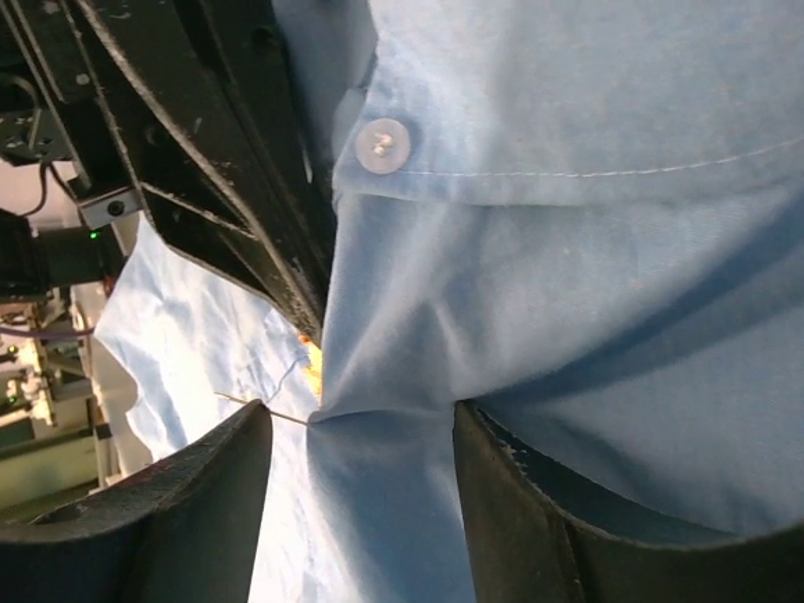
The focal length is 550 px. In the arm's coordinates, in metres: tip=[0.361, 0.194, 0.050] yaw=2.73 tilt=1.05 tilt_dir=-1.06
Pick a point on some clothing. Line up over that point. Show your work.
Clothing: pixel (583, 257)
Where the gripper would land: (361, 411)
Gap right in the picture ≈ 0.049 m
Gap up in the picture ≈ 0.049 m
Picture right, in the arm's axes = (cos(yaw), sin(yaw)) = (cos(2.73), sin(2.73)) = (-0.916, 0.400)
Picture up, in the arm's axes = (-sin(yaw), cos(yaw)) = (-0.400, -0.916)
Move = gap right × picture right + gap up × picture up = 0.049 × (-0.916, 0.400) + 0.049 × (-0.400, -0.916) = (-0.064, -0.025) m
Target = tip + move = (0.361, 0.194) + (-0.064, -0.025) = (0.297, 0.169) m
Length of the move = √((-0.064)² + (-0.025)²) = 0.069 m
Lined up to begin with (within 0.02 m)? 0.069 ≥ 0.02, so no
